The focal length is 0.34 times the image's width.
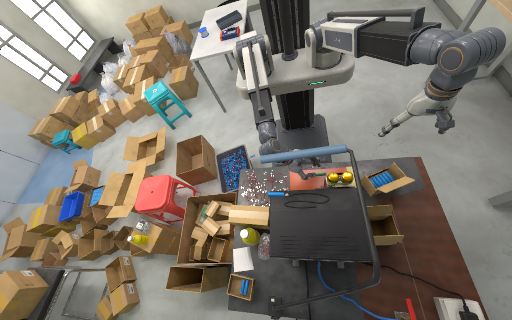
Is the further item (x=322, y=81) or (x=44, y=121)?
(x=44, y=121)

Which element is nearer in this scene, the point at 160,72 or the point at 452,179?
the point at 452,179

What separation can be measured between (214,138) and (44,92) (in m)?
3.125

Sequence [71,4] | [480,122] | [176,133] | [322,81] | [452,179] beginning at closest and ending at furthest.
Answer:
[322,81], [452,179], [480,122], [176,133], [71,4]

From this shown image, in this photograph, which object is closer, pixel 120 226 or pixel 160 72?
pixel 120 226

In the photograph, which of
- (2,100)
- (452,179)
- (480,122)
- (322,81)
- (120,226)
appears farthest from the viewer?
(2,100)

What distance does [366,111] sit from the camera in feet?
6.104

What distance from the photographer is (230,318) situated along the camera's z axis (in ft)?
4.461

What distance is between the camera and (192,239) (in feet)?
4.349

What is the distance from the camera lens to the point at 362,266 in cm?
70.9

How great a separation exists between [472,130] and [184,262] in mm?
2412

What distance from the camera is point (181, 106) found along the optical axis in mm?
2336

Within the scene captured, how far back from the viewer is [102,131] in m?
2.644

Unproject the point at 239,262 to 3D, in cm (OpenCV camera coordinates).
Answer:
(-7.2, 44.7, 82.2)

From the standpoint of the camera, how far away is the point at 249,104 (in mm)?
2327

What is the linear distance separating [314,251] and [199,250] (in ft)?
2.975

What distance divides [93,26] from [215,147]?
13.479 ft

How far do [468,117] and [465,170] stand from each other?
51.7 cm

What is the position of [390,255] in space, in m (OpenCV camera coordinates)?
(0.502, 0.356, 0.702)

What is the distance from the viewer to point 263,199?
92.7cm

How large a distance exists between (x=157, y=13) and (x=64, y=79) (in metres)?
2.021

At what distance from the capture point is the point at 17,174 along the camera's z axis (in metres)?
2.641

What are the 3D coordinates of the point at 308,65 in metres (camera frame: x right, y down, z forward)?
(0.262, -0.472, 0.940)
